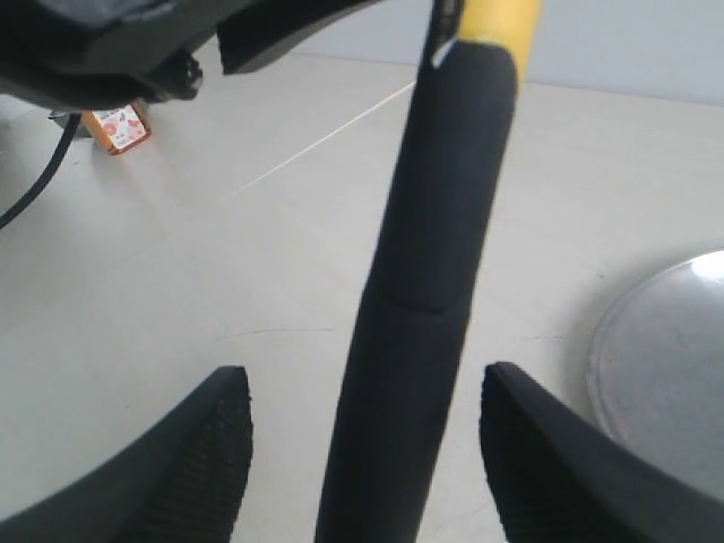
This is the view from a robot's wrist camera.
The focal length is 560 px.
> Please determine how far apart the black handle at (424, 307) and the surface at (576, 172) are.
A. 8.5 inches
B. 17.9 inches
B
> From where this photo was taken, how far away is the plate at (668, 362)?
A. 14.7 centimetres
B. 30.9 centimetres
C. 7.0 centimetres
B
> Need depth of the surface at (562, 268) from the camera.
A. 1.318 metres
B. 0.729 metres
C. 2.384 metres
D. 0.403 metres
D
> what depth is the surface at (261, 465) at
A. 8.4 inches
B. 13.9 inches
B
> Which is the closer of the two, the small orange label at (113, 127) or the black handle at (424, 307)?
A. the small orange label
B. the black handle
B
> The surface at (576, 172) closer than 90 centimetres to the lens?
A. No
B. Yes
B
